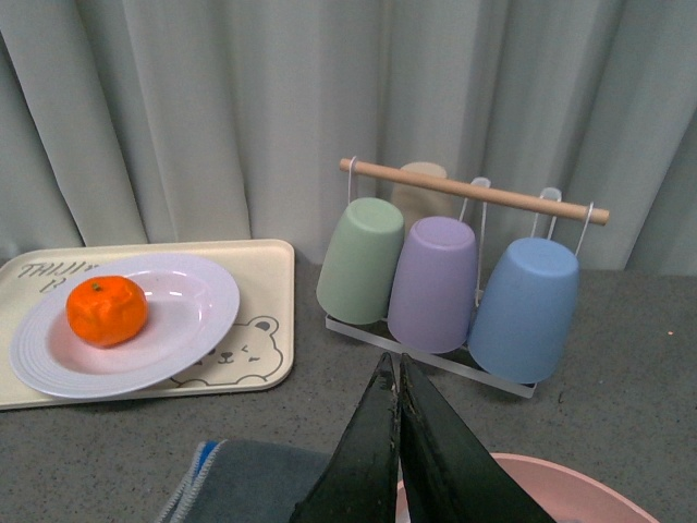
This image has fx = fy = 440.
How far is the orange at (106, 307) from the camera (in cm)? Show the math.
Real size ≈ 7.4 cm
Edge pixels: (96, 277), (118, 343)
Size in the image = sqrt((118 - 96)^2 + (343 - 277)^2) = 70 px
Depth = focal length * real size / size in the image = 440 * 7.4 / 70 = 46.5 cm
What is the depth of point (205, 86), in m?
0.49
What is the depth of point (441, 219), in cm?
37.8
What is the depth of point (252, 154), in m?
0.56
